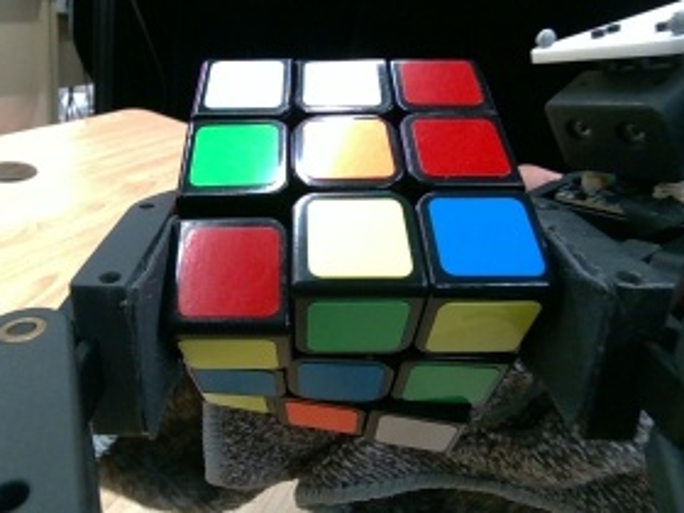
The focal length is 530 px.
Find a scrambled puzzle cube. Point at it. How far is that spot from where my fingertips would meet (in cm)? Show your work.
Where the fingertips would meet: pixel (335, 229), depth ≈ 11.2 cm
Scrambled puzzle cube: pixel (362, 274), depth ≈ 8.2 cm
Forward = object depth - fingertip depth = 8.2 - 11.2 = -3.0 cm
Right of the fingertips ≈ 0.2 cm
Down from the fingertips ≈ 0.6 cm
Straight-line distance = sqrt(forward^2 + right^2 + down^2) = sqrt((-3.0)^2 + 0.2^2 + 0.6^2) = 3.1 cm
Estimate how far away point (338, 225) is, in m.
0.087
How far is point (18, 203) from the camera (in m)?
0.424
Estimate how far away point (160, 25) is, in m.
1.459
